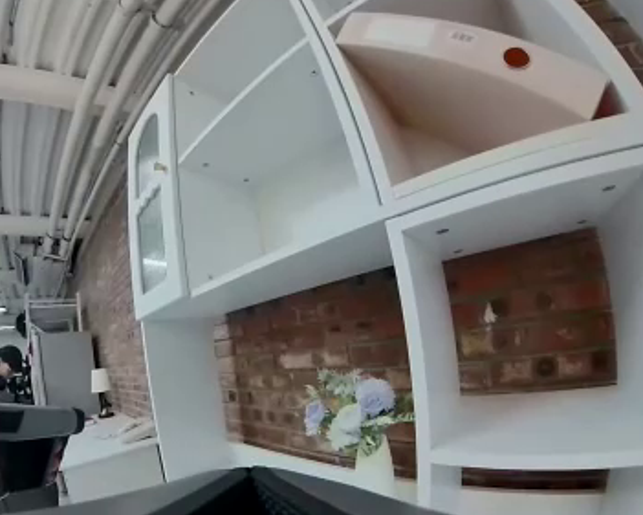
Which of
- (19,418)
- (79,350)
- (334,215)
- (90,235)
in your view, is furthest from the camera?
(90,235)

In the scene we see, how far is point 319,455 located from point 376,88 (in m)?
0.819

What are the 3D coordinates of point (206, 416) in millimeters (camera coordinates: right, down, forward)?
(-348, 486, 707)

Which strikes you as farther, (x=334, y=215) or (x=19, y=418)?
(x=334, y=215)

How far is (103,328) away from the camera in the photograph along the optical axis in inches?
74.53

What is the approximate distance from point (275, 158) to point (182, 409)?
73.6 centimetres

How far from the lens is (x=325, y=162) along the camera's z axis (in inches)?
25.81

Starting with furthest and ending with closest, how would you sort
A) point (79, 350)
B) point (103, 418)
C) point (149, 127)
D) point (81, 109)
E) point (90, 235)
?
point (90, 235)
point (79, 350)
point (103, 418)
point (81, 109)
point (149, 127)

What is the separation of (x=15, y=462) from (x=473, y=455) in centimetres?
44.3

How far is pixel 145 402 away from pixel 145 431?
0.357 m

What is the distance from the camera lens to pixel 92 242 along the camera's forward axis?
2260 millimetres

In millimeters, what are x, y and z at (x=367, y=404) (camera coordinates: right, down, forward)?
(77, 214, 383)

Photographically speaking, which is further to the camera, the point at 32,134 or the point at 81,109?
the point at 32,134

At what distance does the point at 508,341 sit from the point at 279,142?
1.989 ft

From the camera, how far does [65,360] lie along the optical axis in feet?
5.493

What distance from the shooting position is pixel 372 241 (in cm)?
37.7

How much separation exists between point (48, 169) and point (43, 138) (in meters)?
0.415

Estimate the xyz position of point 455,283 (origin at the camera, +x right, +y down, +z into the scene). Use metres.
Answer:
(0.260, 0.040, 0.538)

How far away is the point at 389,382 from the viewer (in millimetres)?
575

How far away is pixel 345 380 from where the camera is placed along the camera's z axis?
464mm

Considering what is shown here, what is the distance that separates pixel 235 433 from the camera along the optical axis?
82.2 centimetres

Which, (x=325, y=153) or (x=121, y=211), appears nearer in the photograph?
(x=325, y=153)

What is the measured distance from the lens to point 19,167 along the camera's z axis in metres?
1.561
